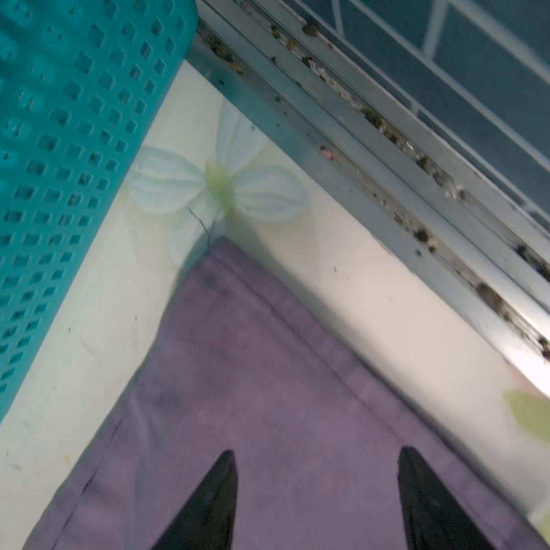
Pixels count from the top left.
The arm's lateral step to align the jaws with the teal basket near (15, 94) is 99 mm left.
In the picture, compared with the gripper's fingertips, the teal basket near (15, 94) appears higher.
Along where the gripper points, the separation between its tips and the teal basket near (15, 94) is 55 mm.
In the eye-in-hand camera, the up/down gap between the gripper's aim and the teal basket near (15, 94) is 94 mm up.
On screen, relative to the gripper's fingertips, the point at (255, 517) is lower.
